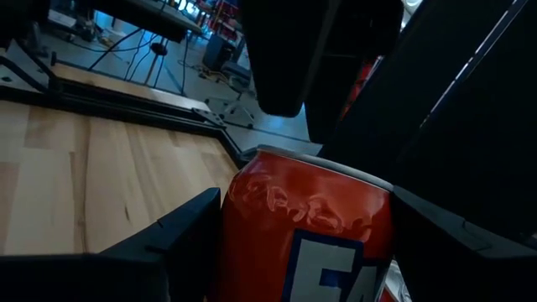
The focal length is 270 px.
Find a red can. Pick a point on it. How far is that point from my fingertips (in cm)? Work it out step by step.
Where the fingertips would meet: pixel (297, 199), depth ≈ 10.9 cm
Red can: pixel (304, 251), depth ≈ 7.8 cm
Forward = object depth - fingertip depth = 7.8 - 10.9 = -3.1 cm
Right of the fingertips ≈ -0.1 cm
Down from the fingertips ≈ 1.0 cm
Total distance = sqrt(forward^2 + right^2 + down^2) = sqrt((-3.1)^2 + (-0.1)^2 + 1.0^2) = 3.3 cm
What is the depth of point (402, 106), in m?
1.29
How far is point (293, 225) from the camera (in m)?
0.08
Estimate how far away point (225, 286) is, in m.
0.08
